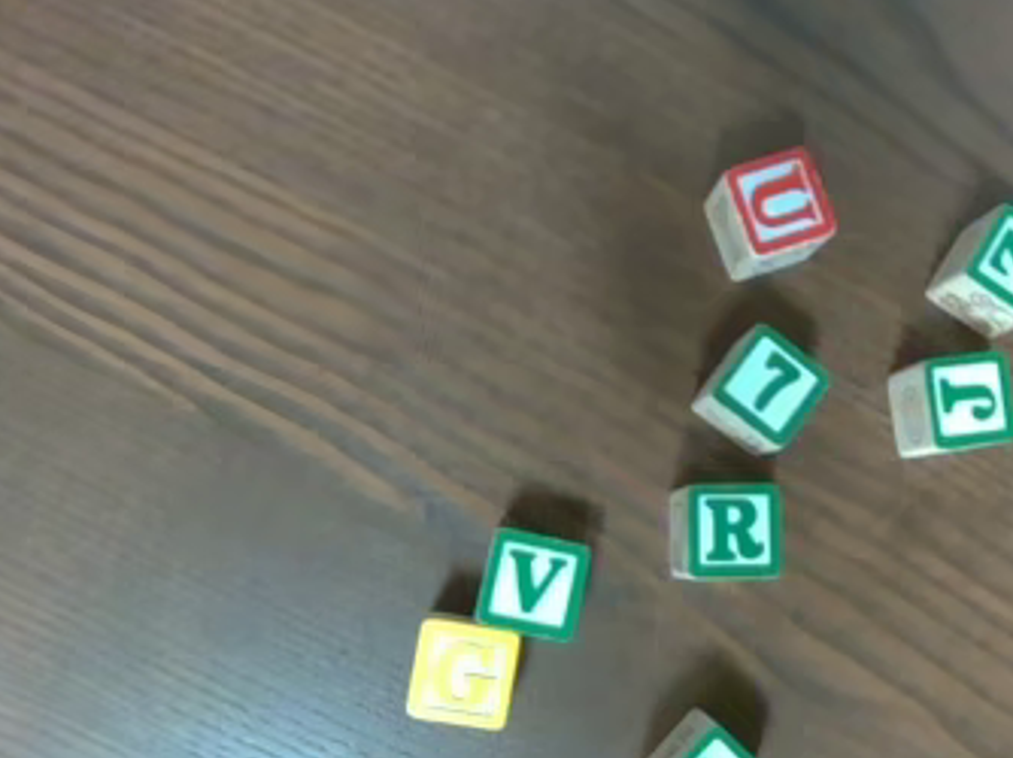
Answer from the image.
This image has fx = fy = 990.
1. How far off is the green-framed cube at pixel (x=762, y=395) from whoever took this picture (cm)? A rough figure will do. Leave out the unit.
31
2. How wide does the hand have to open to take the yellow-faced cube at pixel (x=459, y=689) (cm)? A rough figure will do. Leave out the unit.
3
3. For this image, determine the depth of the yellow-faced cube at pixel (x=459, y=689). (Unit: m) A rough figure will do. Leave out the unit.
0.30
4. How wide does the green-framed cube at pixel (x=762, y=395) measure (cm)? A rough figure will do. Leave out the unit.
3
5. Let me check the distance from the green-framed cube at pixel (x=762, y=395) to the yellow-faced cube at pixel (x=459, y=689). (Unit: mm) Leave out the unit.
132
